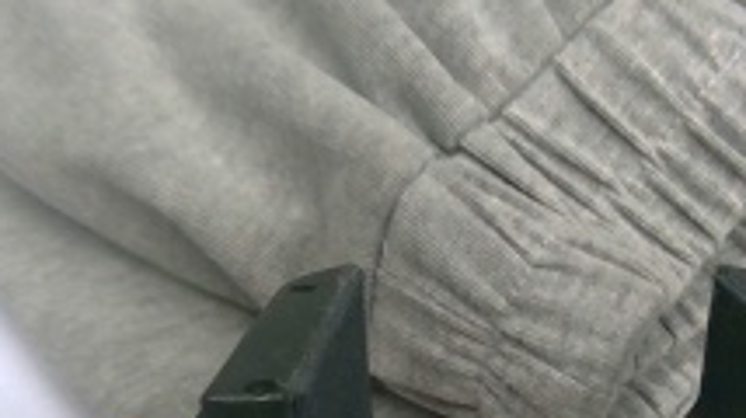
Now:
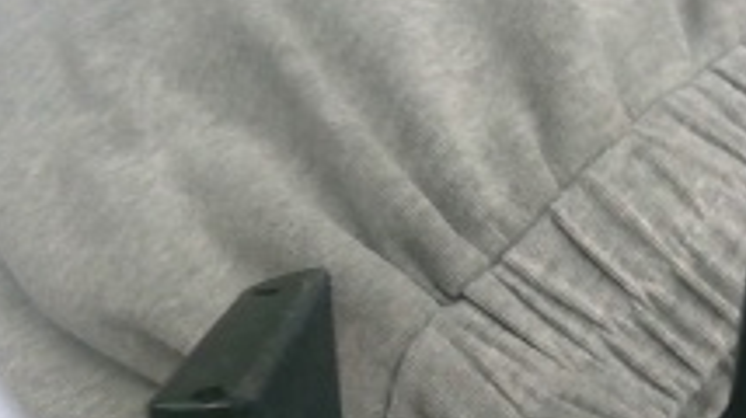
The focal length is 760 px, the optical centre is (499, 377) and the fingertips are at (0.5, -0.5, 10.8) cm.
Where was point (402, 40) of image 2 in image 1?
out of view
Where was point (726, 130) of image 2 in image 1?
out of view
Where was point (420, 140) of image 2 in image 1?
out of view
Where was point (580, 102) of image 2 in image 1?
out of view
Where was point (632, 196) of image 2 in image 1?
[643, 47]
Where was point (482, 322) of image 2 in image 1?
[482, 174]
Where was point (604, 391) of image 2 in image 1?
[616, 244]
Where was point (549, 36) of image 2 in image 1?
out of view
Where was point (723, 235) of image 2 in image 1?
[740, 88]
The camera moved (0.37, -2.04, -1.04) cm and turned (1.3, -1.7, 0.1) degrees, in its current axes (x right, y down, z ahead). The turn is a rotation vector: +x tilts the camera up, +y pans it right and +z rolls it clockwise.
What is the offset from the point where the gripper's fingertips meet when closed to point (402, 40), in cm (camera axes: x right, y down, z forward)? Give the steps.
Same point in image 1: out of view, so can't triangulate
Depth by eye ≈ 14.9 cm
Right of the camera = (x − centre x) × depth ÷ focal length = (402 − 499) × 14.9 ÷ 760 = -1.9 cm
Down from the camera = (y − centre y) × depth ÷ focal length = (40 − 377) × 14.9 ÷ 760 = -6.6 cm
Offset = (right, down, depth) − fingertips = (-1.9, -6.6, 14.9) − (0.5, -0.5, 10.8) = (-2.4, -6.1, 4.1) cm
Between the fingers? no
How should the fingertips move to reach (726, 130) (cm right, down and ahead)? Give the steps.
Same point in image 1: out of view, so can't triangulate
Depth by eye ≈ 14.9 cm
Right of the camera = (x − centre x) × depth ÷ focal length = (726 − 499) × 14.9 ÷ 760 = 4.5 cm
Down from the camera = (y − centre y) × depth ÷ focal length = (130 − 377) × 14.9 ÷ 760 = -4.8 cm
Offset = (right, down, depth) − fingertips = (4.5, -4.8, 14.9) − (0.5, -0.5, 10.8) = (4.0, -4.3, 4.1) cm
Between the fingers? no
